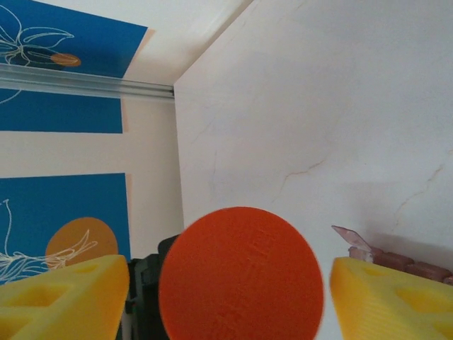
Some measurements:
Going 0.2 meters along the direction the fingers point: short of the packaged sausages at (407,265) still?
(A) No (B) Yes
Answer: A
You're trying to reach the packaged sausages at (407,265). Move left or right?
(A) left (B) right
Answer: B
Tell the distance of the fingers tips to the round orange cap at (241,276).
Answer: 2.0 centimeters
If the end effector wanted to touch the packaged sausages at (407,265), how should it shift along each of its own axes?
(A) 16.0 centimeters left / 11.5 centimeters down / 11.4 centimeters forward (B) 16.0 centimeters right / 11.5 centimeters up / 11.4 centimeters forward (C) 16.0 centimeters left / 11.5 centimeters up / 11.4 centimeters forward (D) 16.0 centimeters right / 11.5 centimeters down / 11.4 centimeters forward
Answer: D
